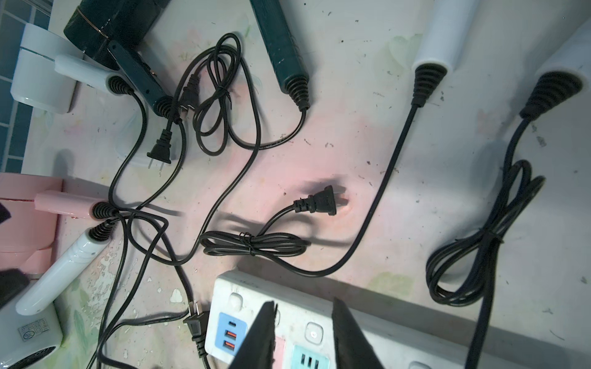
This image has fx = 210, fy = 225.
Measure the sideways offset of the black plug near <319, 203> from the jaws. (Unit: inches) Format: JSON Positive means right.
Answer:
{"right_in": 0.7}
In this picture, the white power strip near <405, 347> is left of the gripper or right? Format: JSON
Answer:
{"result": "right"}
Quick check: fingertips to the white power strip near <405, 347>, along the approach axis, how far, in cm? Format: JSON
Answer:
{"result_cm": 3.1}
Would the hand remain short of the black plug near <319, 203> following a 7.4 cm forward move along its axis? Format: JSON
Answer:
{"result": true}
